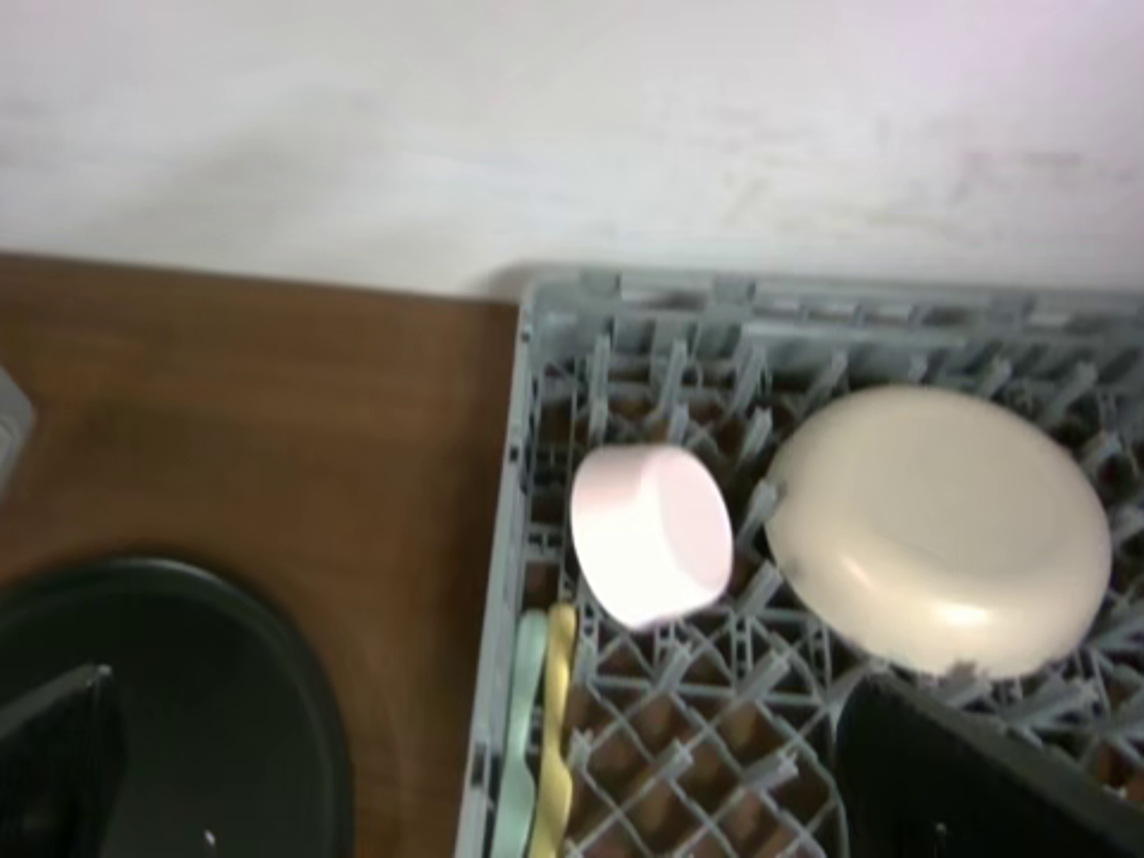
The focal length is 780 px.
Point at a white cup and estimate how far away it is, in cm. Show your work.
Location: (649, 508)
Edge pixels: (625, 446), (676, 615)
Apparent span = sqrt((676 - 625)^2 + (615 - 446)^2) = 177 px
Real span ≈ 10.5 cm
Depth = focal length * real span / apparent span = 780 * 10.5 / 177 = 46.3 cm
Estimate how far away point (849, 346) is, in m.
0.588
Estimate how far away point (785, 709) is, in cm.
48.7
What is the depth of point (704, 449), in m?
0.585
